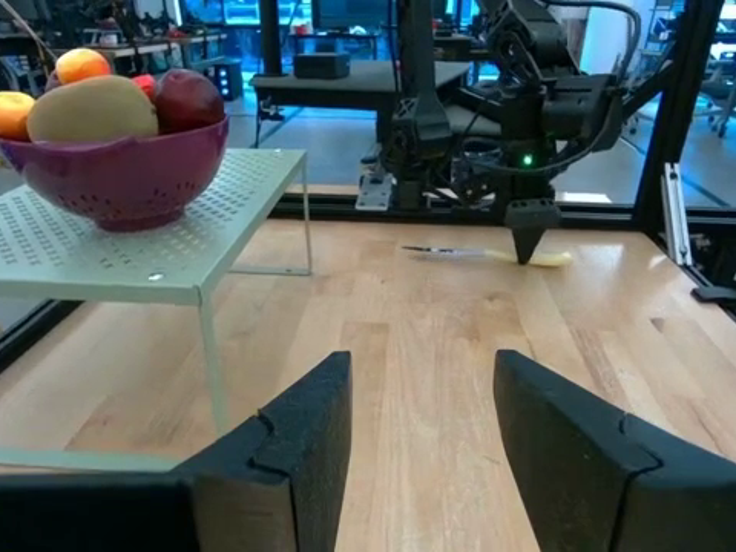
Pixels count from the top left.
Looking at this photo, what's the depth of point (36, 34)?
about 356.7 cm
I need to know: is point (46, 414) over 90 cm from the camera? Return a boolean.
false
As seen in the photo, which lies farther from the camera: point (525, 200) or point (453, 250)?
point (453, 250)
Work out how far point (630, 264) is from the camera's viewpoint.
about 65.0 cm
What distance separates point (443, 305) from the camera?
about 56.1 cm
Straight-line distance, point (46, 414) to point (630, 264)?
about 67.2 cm
